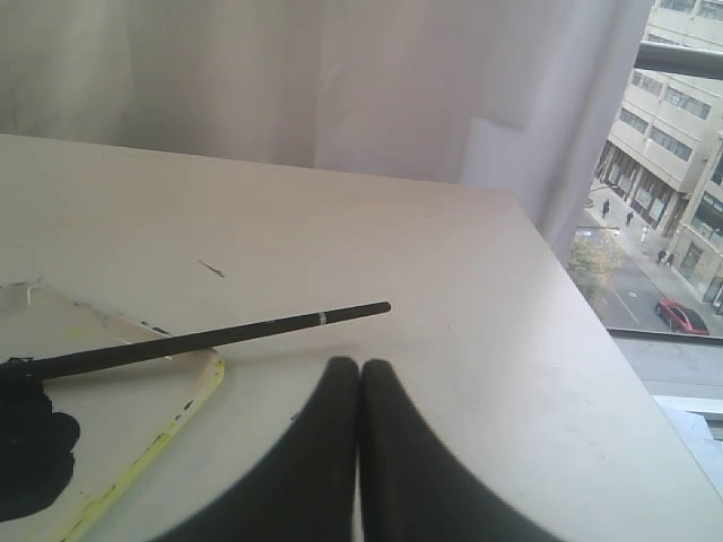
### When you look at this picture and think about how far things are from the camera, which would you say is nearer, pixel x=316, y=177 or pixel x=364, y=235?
pixel x=364, y=235

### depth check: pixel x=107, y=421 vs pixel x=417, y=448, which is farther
pixel x=107, y=421

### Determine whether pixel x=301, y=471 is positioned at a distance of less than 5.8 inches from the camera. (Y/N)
Y

